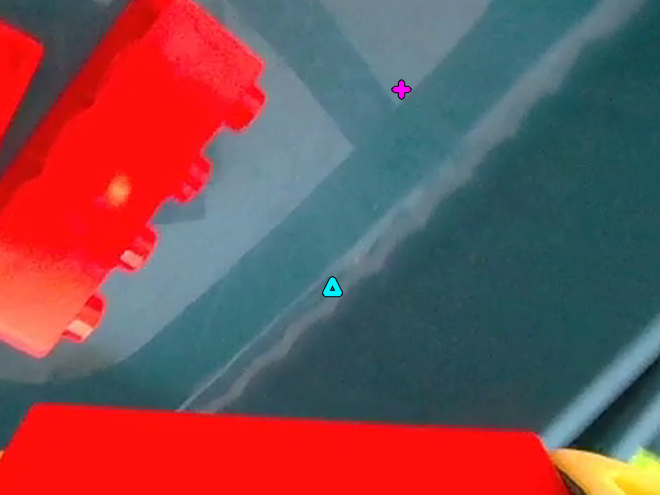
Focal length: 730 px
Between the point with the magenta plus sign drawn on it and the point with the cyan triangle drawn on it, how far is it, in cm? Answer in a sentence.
Taking depth into account, the point with the cyan triangle drawn on it and the point with the magenta plus sign drawn on it are 4.9 centimetres apart.
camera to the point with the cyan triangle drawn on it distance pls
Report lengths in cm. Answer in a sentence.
The camera's distance to the point with the cyan triangle drawn on it comes out to 17.6 centimetres.
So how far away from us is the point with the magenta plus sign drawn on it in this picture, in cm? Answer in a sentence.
The camera sees the point with the magenta plus sign drawn on it at a depth of 16.8 centimetres.
